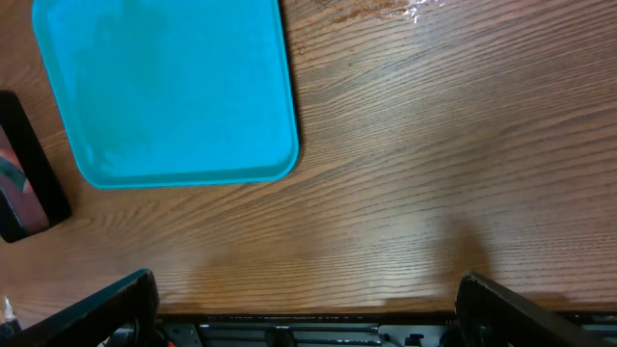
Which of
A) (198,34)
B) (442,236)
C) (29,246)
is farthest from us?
(29,246)

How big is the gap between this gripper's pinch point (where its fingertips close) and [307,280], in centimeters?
35.0

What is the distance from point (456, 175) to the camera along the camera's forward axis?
0.323 m

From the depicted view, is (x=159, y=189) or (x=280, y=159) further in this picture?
(x=159, y=189)

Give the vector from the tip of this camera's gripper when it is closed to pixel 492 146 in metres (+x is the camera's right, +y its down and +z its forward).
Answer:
(0.183, -0.061, 0.210)

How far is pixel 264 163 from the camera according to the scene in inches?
15.81

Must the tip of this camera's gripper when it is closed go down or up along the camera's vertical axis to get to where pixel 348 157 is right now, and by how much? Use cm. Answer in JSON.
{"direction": "up", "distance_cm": 5.2}

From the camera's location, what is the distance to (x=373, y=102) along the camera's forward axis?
0.336 meters

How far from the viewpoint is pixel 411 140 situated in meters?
0.331

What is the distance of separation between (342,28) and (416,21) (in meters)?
0.074

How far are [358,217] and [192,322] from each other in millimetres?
346

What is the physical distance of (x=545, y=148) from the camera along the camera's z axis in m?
0.289

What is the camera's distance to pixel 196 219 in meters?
0.474

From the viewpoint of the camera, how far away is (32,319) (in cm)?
76.0

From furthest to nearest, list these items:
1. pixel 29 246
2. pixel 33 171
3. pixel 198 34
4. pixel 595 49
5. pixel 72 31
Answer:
pixel 29 246 > pixel 33 171 > pixel 72 31 > pixel 198 34 > pixel 595 49

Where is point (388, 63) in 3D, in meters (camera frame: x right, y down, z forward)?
(0.085, -0.112, 0.321)

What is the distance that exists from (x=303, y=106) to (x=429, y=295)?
26.7cm

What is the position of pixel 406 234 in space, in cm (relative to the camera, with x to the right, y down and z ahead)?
(11.5, 7.2, 35.9)

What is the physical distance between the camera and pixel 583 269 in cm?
30.2

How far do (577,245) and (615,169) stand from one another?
3.08 inches

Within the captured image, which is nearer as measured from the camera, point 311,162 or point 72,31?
point 311,162

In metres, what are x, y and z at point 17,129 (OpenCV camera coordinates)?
(-0.509, -0.075, 0.548)

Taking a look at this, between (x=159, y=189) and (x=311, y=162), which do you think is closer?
(x=311, y=162)

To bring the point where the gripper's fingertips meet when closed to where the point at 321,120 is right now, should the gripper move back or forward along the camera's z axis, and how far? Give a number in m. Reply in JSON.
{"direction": "forward", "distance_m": 0.267}

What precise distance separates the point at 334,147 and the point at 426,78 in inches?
4.80

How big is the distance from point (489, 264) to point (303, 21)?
0.331 meters

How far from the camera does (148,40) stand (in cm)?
42.0
